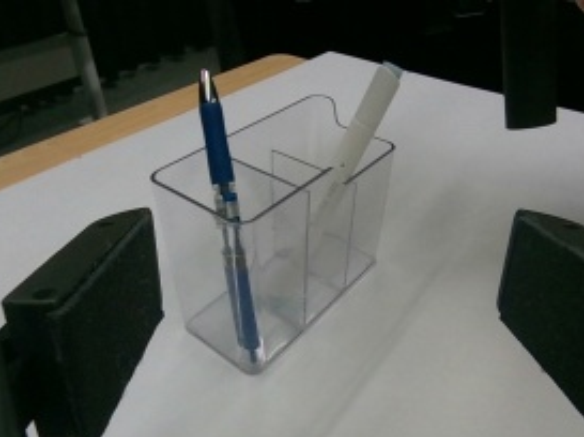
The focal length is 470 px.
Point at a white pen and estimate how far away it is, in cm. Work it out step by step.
Location: (383, 84)
Edge pixels: (310, 232), (393, 65)
Span in pixels = √((393 - 310)² + (232 - 65)²) = 186 px
Physical span ≈ 8.6 cm
Depth = focal length × physical span / span in pixels = 470 × 8.6 / 186 = 21.7 cm
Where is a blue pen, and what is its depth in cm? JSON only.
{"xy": [210, 108], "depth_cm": 22.1}
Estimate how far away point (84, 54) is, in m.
1.673
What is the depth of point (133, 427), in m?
0.228
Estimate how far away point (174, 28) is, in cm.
256.3
